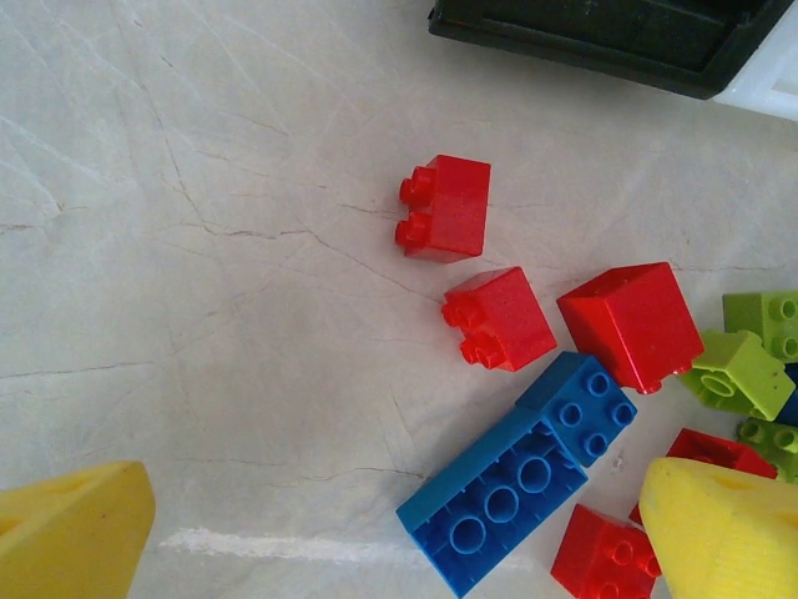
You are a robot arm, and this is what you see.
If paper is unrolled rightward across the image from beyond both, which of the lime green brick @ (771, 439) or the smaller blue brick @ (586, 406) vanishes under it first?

the smaller blue brick

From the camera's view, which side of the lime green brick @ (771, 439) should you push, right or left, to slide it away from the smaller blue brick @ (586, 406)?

left

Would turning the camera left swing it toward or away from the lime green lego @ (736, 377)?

away from

